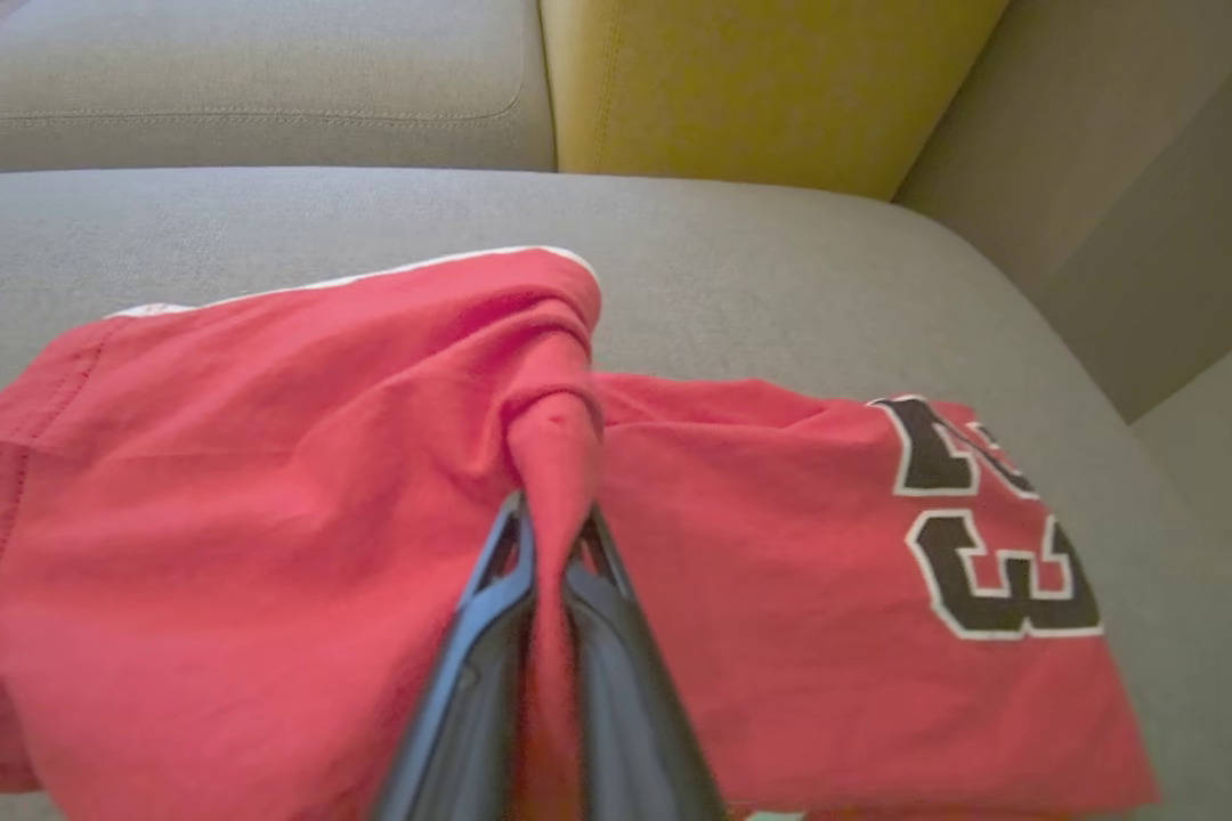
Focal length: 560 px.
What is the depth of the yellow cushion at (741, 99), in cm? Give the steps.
Actual size ~ 32.8 cm
Opposite edges: (552, 99), (950, 99)
Size in the image = 950 - 552 = 398 px
Depth = focal length * actual size / size in the image = 560 * 32.8 / 398 = 46.2 cm
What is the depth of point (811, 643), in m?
0.171
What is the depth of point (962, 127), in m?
0.450
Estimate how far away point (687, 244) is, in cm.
33.6
